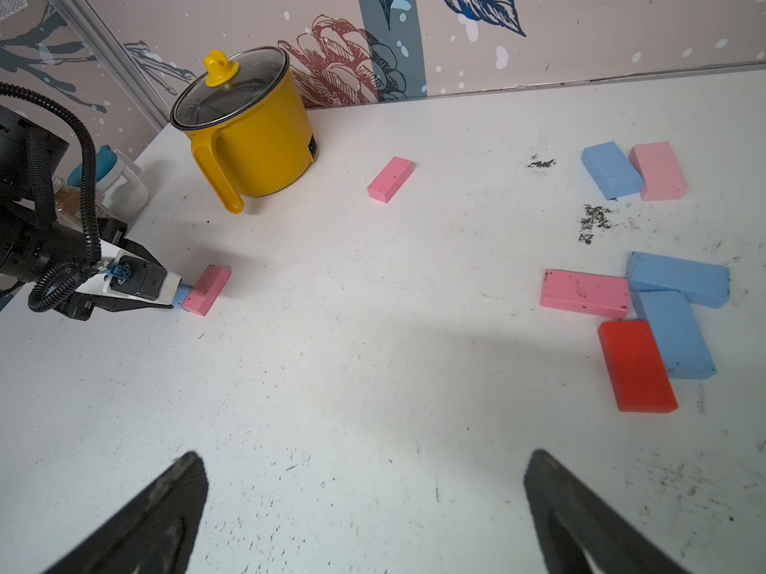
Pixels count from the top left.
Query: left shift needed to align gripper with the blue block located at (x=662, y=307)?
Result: Nope
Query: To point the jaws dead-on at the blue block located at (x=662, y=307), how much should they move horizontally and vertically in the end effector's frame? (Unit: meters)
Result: Right by 0.23 m; down by 0.04 m
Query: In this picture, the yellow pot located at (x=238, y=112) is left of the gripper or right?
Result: Left
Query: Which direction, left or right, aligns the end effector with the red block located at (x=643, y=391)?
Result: Right
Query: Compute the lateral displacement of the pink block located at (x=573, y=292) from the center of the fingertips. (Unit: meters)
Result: Right by 0.17 m
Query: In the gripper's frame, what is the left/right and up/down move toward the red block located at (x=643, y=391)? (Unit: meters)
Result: Right by 0.19 m; down by 0.07 m
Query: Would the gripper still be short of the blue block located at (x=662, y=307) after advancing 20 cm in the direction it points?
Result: Nope
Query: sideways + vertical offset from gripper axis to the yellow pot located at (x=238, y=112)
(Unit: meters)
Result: Left by 0.15 m; up by 0.09 m
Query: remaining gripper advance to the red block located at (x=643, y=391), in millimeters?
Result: Approx. 108 mm
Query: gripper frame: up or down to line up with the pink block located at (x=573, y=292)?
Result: Down
